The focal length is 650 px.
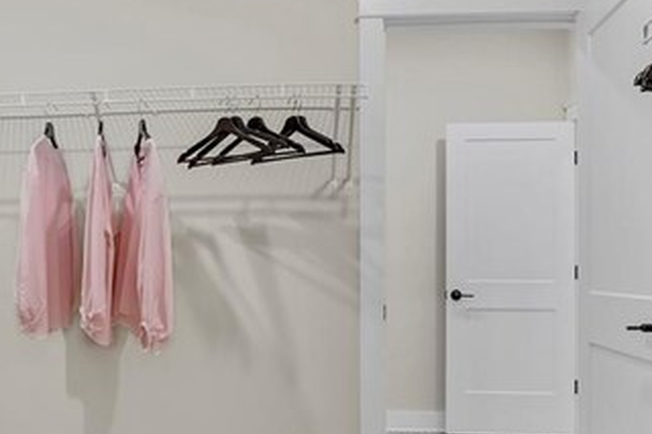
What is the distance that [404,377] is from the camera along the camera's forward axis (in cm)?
448

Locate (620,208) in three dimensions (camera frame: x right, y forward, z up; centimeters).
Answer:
(92, 221, 2)

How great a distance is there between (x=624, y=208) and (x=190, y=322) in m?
1.57

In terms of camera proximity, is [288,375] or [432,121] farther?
[432,121]

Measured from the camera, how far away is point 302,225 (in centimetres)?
256

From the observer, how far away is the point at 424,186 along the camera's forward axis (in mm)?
4635

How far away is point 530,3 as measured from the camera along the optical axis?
2.68m

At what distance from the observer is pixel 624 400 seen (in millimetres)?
2136

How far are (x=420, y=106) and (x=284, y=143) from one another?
2558mm

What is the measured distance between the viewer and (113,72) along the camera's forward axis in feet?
8.53

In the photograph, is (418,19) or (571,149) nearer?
(418,19)

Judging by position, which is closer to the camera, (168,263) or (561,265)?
(168,263)

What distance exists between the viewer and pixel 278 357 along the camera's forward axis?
99.0 inches

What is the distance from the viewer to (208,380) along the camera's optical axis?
2.49 m

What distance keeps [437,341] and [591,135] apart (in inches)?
92.9

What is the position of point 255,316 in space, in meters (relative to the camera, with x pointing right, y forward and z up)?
(-0.28, 2.52, -0.40)

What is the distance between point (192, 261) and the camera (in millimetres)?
2527

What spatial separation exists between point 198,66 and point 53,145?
0.66m

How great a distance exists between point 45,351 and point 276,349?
940mm

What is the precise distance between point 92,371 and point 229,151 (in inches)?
41.0

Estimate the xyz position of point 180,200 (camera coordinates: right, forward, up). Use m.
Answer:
(-0.59, 2.54, 0.06)
